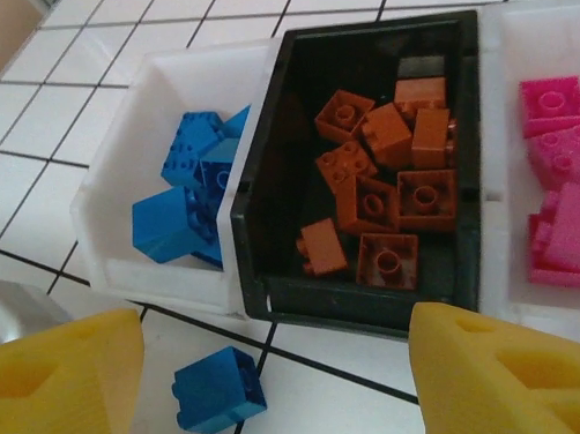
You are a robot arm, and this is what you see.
### The blue brick at (x=218, y=391), relative to the gripper: left side or right side? Answer in a sentence.
That's left.

### The blue brick at (x=218, y=391) relative to the end effector axis, up/down, as seen from the wrist camera? Answer in a sentence.
The blue brick at (x=218, y=391) is 14.8 cm down.

### For the white bin at (x=221, y=80), what's the left/right correction for the gripper? Tell me briefly.
3.5 cm to the left.

### If you want to line up with the magenta-pink lego at (x=552, y=103), is it a left or a right move? Tell me briefly.
Right!

### How far away along the pointing direction is the magenta-pink lego at (x=552, y=103) from the gripper fingertips? Tell me briefly.
Roughly 19.4 cm.

### Quick one: lateral offset from the jaws to the orange lego at (x=349, y=161)? Tell me briefly.
Should be 5.4 cm to the right.

